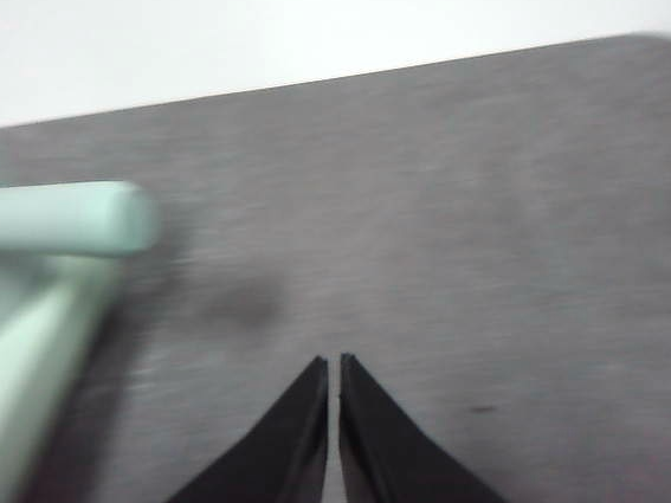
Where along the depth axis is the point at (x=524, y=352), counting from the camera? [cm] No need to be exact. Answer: About 27 cm from the camera.
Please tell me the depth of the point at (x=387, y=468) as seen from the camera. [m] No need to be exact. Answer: Around 0.08 m.
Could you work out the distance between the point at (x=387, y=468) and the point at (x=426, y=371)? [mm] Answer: Around 200 mm, point to point.
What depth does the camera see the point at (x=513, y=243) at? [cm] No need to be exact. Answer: I'd estimate 35 cm.
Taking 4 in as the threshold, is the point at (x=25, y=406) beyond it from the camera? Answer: yep
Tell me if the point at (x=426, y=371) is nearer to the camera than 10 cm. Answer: nope
